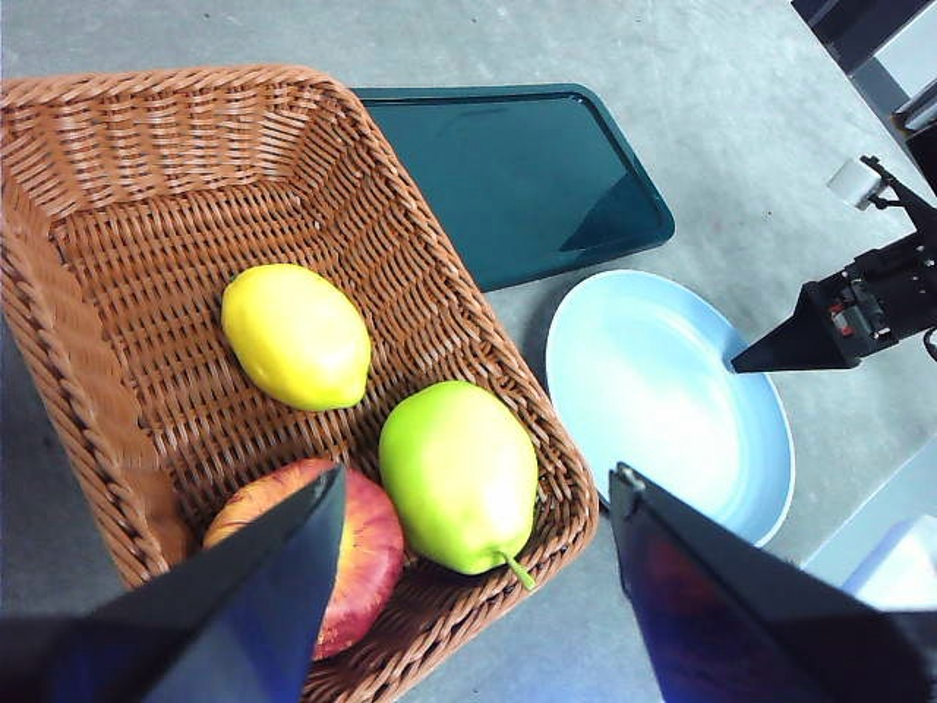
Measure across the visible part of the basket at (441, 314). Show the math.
Actual size ≈ 20.7 cm
Edges: (11, 327), (499, 323)
Size in pixels = √((499 - 11)² + (327 - 323)²) = 488 px
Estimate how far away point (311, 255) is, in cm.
37.6
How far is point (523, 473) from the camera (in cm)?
28.8
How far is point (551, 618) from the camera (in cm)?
7.7
